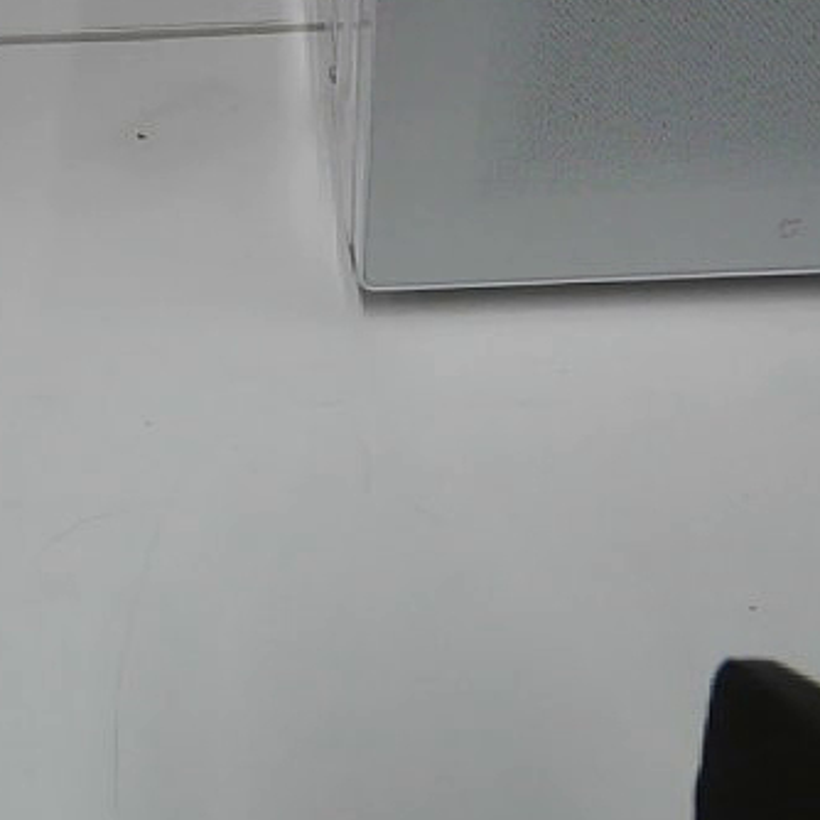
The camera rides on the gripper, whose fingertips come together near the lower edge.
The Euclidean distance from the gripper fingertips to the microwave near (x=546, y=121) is 41 cm.
